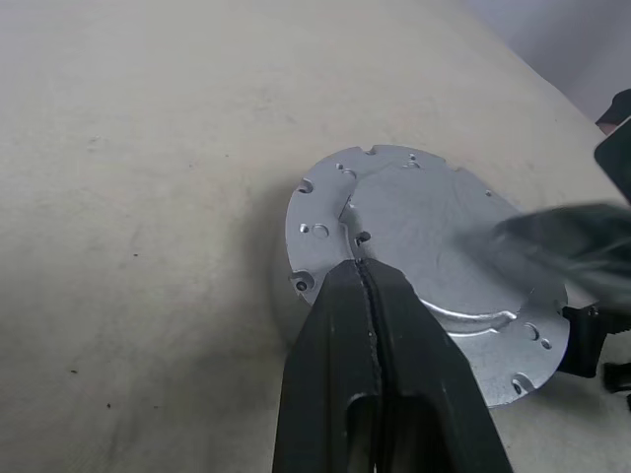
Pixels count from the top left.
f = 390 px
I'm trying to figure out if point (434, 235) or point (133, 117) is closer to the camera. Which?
Point (434, 235).
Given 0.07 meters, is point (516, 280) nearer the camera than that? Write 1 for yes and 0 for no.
0
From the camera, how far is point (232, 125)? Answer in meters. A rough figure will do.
0.19 meters.
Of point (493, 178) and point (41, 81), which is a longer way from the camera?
Point (493, 178).
